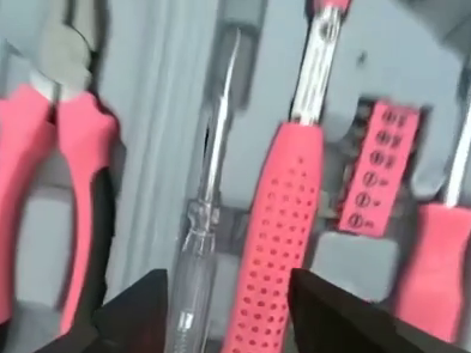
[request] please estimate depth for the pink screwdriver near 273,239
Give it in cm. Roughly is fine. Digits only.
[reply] 14
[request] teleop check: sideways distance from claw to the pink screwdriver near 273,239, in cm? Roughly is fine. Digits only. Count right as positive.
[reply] 2
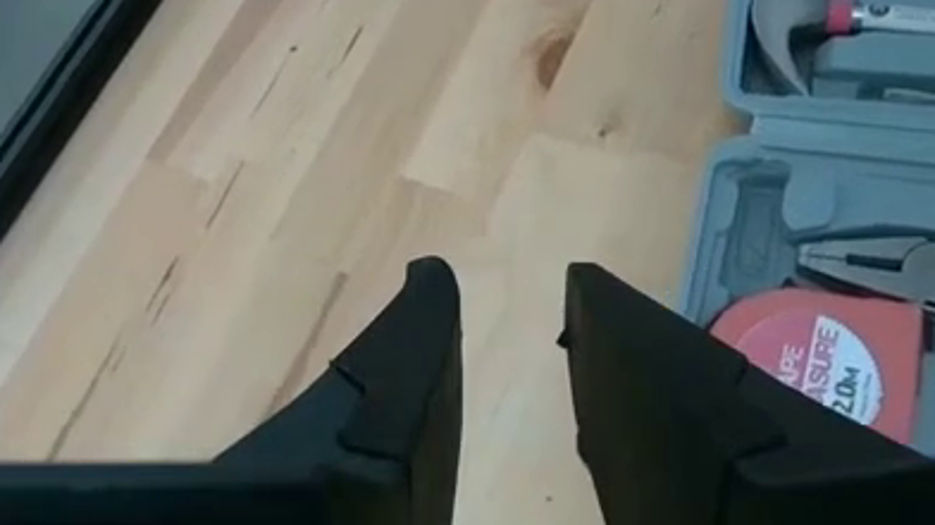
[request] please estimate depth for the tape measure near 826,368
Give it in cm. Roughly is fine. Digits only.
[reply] 21
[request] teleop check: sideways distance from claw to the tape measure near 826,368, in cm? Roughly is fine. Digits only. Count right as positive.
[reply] 9
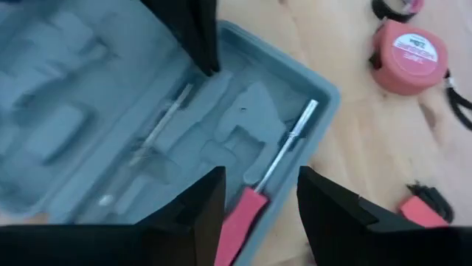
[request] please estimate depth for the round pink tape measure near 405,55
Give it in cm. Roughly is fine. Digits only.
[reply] 21
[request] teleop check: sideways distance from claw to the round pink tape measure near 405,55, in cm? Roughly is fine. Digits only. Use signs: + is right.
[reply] 14
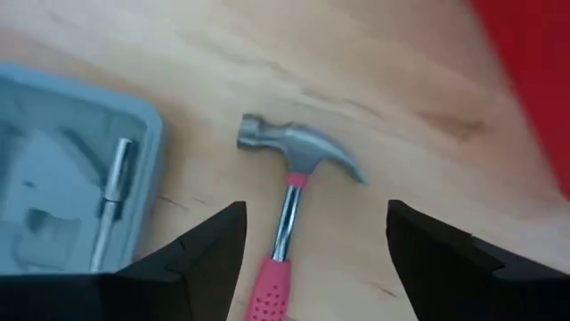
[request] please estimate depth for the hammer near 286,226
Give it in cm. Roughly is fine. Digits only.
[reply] 17
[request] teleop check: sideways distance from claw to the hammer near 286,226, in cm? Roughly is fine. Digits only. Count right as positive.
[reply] -1
